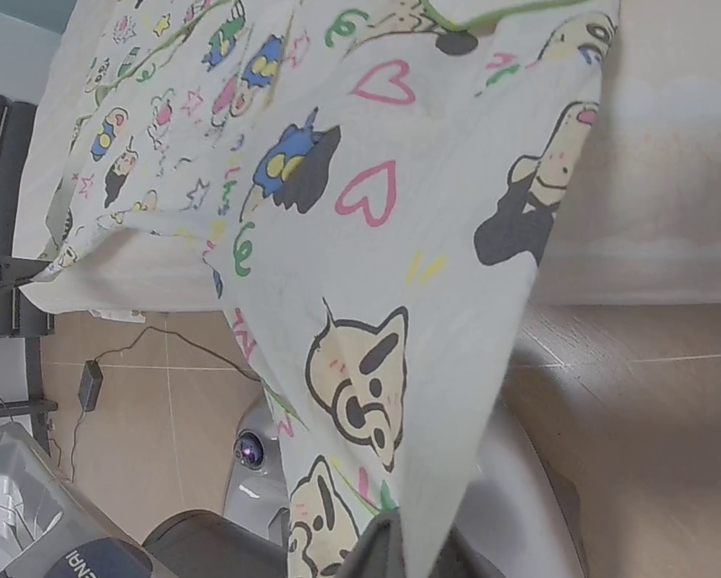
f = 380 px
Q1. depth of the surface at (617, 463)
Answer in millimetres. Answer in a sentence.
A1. It's roughly 420 millimetres from the lens.

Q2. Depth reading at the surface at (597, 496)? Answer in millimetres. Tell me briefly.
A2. 427 millimetres from the camera.

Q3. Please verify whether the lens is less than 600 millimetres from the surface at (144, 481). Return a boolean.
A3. false

